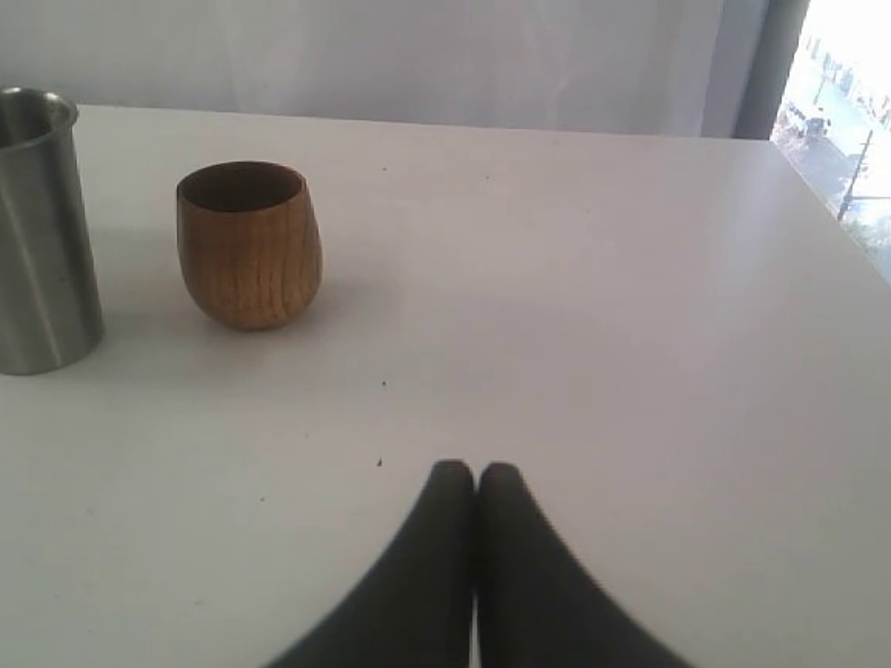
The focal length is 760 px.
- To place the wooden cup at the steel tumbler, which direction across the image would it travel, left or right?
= left
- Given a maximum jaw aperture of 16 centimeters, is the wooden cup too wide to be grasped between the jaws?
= Nope
